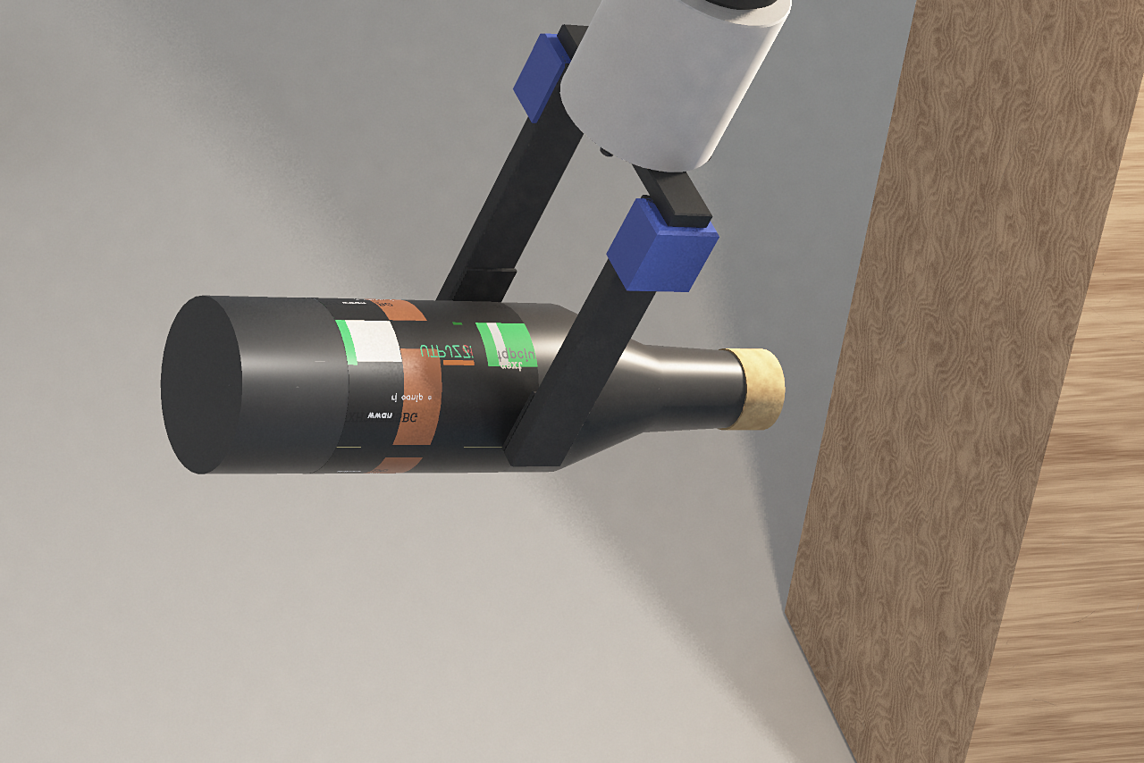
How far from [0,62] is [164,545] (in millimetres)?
673

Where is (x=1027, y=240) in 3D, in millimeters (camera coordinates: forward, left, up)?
(2229, -275, 85)

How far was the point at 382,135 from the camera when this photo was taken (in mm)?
3139

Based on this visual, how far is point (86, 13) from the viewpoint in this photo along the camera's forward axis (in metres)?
3.238

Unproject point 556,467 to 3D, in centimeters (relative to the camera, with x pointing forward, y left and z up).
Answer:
(129.9, 0.6, -3.0)

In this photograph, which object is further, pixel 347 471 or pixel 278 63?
pixel 278 63

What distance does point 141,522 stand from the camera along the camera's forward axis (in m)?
2.659

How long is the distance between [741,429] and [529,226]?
121mm

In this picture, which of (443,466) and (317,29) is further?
(317,29)

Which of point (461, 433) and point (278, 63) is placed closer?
point (461, 433)

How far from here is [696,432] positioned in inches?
111.95

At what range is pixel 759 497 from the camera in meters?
2.786

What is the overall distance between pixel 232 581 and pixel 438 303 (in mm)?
1367

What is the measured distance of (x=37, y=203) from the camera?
298.1 centimetres

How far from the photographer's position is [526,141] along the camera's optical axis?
1.261 metres

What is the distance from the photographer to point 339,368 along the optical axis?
1229 mm

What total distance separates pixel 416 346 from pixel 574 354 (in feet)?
0.181
